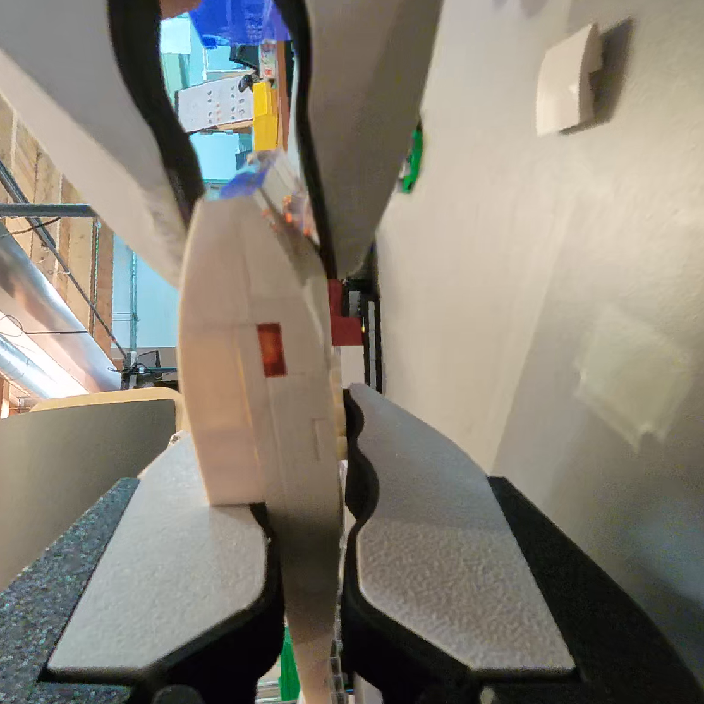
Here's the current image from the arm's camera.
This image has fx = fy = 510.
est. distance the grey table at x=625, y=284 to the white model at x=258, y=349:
7.9 centimetres
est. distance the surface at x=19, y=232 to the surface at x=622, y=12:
582.3 centimetres
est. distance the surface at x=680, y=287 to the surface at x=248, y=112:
302.4 centimetres
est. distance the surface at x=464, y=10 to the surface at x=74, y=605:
21.1 centimetres
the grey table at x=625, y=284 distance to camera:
11.0 centimetres
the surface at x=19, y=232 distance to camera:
483.8 centimetres
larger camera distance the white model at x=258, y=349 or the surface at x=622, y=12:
the surface at x=622, y=12
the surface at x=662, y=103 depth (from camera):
10.6 centimetres
